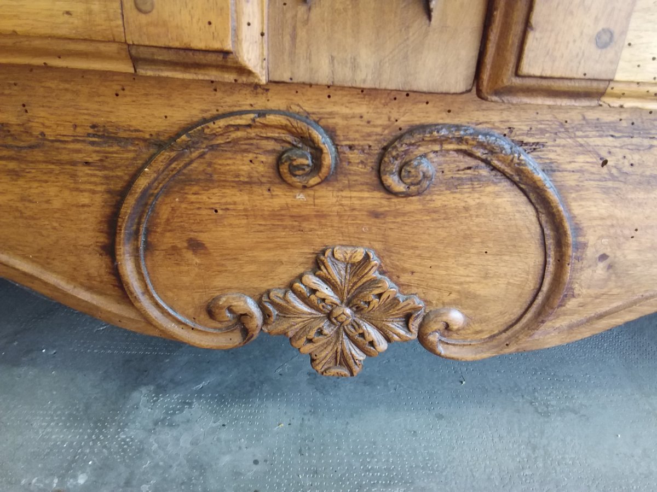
**how far apart the surface at 551,383 and the carved wooden ornament near 339,275**
about 22.5cm

**Let me know the depth of the scrolled volute carving near 165,168.**
about 39.3cm

**Estimate the distance from the camera to the carved leaf detail near 341,311.**
about 43.8cm

**Depth estimate for the carved wooden ornament near 339,275, please.**
about 42.7cm

**Estimate the distance from the camera to the surface at 137,358.**
about 55.5cm

**Need the farther of the surface at 618,291 and the surface at 551,383 from the camera.**
the surface at 551,383

**depth of the surface at 186,133**
about 38.3cm

